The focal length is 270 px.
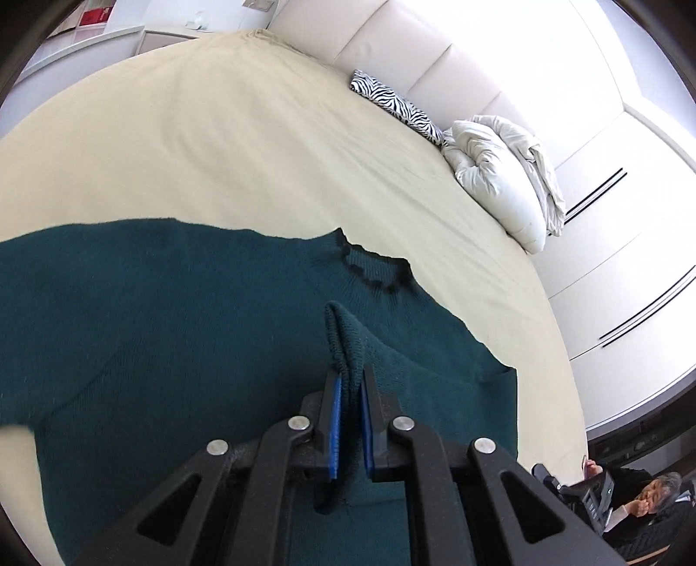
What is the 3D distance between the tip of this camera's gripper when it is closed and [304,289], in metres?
0.10

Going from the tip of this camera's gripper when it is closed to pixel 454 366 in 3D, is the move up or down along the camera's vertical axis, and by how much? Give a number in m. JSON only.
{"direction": "down", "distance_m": 0.043}

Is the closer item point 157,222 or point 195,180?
point 157,222

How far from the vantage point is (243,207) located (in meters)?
0.23

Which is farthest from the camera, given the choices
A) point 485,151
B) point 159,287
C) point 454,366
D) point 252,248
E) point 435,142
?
point 435,142

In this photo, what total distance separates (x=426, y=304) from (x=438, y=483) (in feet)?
0.83

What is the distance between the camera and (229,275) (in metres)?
0.17

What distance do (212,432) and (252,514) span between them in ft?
0.32

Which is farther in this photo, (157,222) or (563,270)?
(563,270)

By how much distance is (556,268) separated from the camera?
1456 millimetres

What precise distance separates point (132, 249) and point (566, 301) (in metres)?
2.04

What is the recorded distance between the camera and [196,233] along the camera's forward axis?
16.9 centimetres

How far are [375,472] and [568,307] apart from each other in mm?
1948

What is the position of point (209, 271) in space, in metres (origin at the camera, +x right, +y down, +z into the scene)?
(-0.093, -0.018, 0.164)

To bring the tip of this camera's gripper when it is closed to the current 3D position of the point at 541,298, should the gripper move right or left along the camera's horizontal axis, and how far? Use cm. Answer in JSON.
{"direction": "right", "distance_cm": 76.0}

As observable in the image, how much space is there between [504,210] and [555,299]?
105.7 cm

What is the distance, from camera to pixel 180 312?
0.14 metres

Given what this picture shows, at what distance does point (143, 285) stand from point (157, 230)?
1.76 inches

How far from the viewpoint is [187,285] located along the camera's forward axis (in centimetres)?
14.9

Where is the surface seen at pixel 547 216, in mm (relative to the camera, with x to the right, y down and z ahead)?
(919, -370, 917)

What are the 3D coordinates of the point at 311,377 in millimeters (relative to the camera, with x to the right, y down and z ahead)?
(-24, 54, 173)

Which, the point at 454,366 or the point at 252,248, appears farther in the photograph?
the point at 454,366

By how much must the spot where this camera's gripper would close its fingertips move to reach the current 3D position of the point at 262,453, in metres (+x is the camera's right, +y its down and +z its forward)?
(-0.022, 0.007, -0.070)

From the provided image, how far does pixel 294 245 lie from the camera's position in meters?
0.22

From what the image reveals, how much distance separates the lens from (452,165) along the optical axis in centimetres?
101.5

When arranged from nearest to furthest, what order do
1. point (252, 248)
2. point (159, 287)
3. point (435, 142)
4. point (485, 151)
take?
point (159, 287)
point (252, 248)
point (485, 151)
point (435, 142)

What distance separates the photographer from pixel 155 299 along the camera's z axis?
0.13 m
